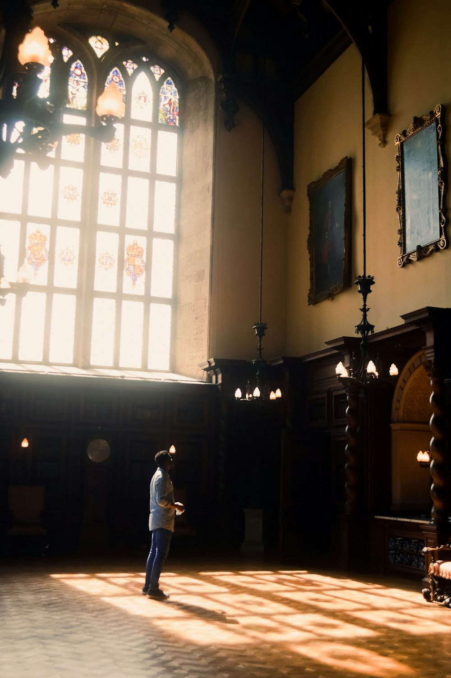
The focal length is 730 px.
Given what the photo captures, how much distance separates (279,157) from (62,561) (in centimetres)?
805

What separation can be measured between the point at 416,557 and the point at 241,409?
4.40 m

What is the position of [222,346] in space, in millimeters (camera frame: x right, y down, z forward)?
(-52, 131, 12977)

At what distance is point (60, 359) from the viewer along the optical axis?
12914 mm

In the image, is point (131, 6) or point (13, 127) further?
point (131, 6)

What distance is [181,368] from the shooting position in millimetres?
13391

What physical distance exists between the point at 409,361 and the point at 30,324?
6.59 meters

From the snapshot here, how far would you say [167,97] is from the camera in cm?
1438

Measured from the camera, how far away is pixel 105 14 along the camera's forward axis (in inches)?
530

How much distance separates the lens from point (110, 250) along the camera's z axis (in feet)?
44.3

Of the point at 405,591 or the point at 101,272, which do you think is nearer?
the point at 405,591

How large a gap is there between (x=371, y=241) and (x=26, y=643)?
7474 mm

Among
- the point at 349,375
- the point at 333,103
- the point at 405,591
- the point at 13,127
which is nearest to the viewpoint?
the point at 13,127

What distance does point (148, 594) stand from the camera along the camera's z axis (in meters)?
7.28

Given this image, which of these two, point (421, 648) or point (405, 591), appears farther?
point (405, 591)

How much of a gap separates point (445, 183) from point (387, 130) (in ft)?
6.28

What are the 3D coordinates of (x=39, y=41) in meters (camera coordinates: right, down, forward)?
(-1.02, -1.63, 4.03)

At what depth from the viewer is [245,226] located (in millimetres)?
13484

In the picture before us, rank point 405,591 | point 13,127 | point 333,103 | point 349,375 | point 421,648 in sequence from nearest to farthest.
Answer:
point 13,127 < point 421,648 < point 405,591 < point 349,375 < point 333,103

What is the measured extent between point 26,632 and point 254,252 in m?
9.01

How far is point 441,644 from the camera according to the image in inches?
219

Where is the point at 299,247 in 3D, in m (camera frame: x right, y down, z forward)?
(1.34, -1.65, 13.25)

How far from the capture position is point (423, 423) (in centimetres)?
1030
